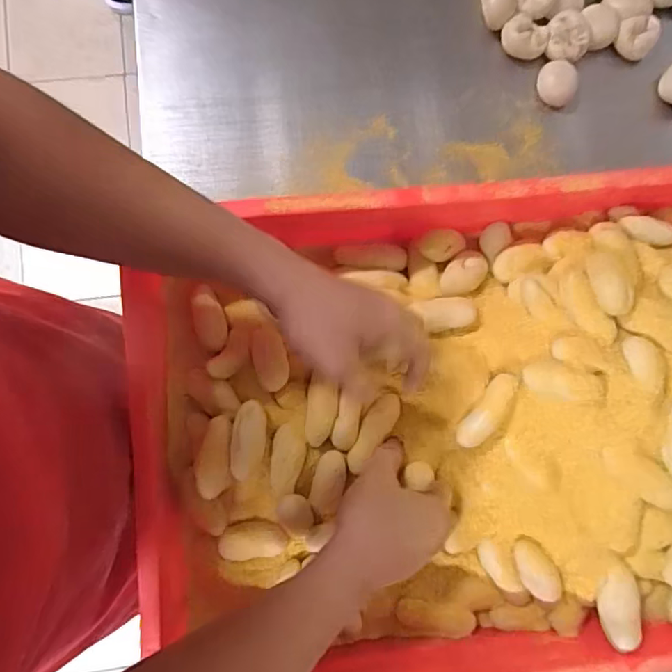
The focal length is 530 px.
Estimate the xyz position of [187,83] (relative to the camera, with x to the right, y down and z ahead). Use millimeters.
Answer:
(-162, -275, 582)

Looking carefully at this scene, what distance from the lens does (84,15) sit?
4.701ft

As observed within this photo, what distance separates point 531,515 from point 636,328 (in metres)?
0.189

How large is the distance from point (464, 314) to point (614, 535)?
0.226 metres

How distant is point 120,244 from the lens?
36.2 cm

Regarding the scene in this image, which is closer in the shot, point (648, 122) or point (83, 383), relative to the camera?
point (83, 383)

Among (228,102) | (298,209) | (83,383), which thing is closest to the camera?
(83,383)

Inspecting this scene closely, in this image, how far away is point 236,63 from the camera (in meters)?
0.588

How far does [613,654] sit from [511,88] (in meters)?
0.564

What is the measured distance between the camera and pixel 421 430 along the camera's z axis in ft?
1.650

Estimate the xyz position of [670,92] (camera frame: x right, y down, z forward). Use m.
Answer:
(0.382, -0.277, 0.609)

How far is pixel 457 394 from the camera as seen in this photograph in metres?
0.493

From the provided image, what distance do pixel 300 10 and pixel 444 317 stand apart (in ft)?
1.263

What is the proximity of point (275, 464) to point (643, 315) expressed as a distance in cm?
35.0

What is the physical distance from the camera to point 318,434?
489mm

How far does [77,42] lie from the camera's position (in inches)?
55.50

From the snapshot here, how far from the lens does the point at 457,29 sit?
0.620 metres

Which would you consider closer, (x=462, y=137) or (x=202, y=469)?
(x=202, y=469)

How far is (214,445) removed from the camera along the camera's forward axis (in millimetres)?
472

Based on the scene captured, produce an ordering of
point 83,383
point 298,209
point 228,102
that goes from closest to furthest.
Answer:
point 83,383
point 298,209
point 228,102

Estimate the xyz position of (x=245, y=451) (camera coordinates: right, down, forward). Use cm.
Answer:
(-8.0, 10.1, 47.0)

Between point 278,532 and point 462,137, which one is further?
point 462,137

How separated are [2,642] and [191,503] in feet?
0.854
